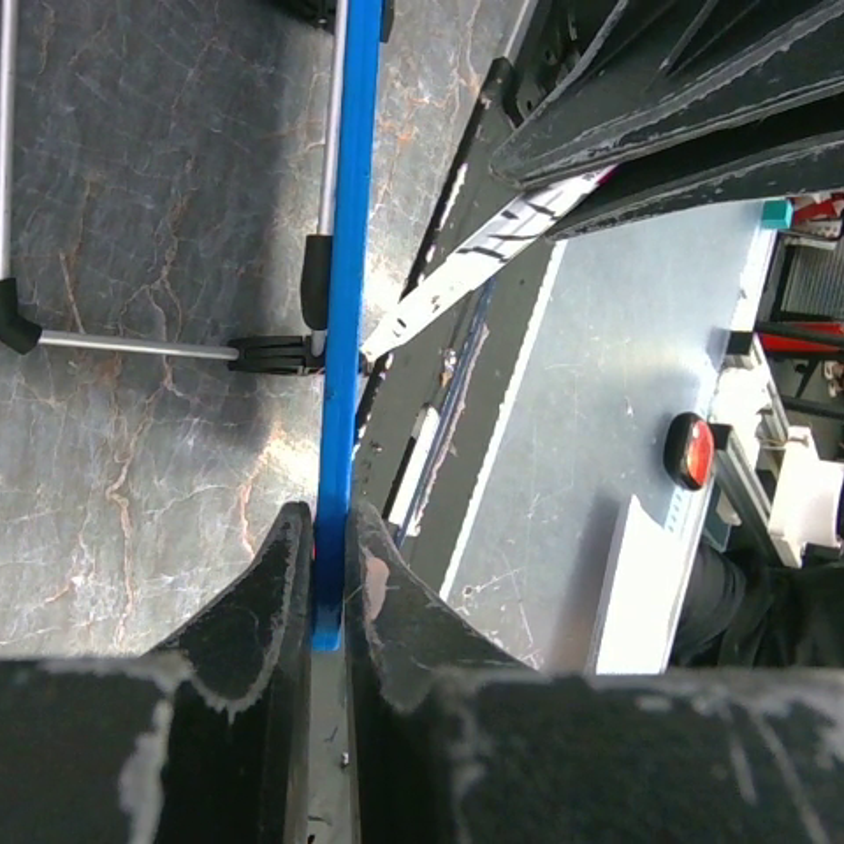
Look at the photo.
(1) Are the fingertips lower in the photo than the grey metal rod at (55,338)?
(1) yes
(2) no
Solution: (1)
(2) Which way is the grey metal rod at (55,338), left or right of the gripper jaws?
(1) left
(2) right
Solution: (1)
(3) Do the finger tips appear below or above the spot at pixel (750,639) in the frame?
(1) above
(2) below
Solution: (1)
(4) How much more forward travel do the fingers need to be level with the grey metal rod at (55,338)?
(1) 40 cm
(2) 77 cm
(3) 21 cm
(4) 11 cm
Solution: (4)
